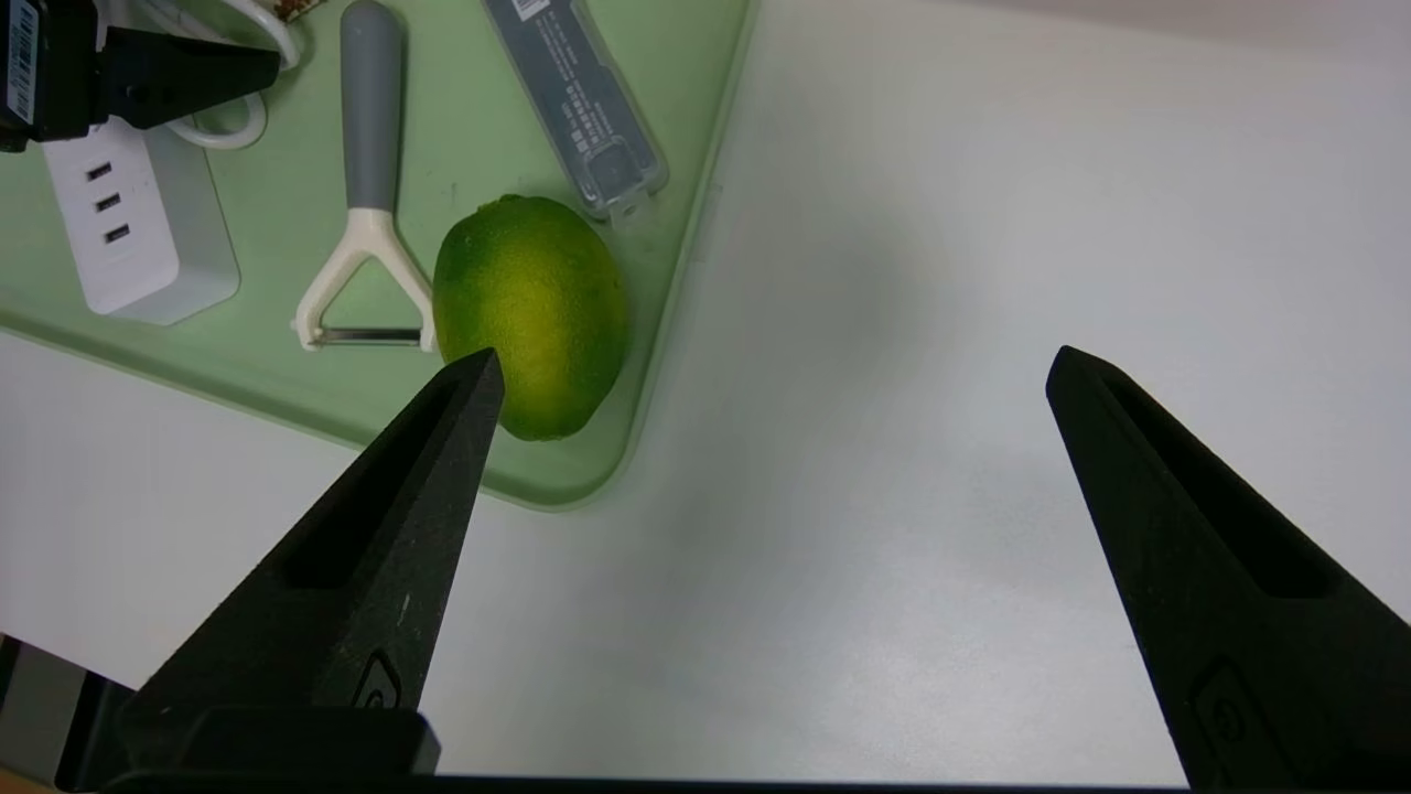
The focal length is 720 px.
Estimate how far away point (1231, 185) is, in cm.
24.5
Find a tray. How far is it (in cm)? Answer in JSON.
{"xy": [477, 156], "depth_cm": 29.7}
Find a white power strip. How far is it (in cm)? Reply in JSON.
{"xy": [135, 189], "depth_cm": 29.1}
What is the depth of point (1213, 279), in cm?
24.5
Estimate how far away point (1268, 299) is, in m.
0.242
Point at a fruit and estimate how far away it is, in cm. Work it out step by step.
Position in the image: (526, 285)
Endpoints: (458, 223), (605, 394)
Size in the image = sqrt((605 - 458)^2 + (394 - 223)^2) = 225 px
True size ≈ 7.5 cm
Depth = focal length * true size / size in the image = 720 * 7.5 / 225 = 24.0 cm
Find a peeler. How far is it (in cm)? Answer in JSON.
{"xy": [369, 240], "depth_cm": 29.1}
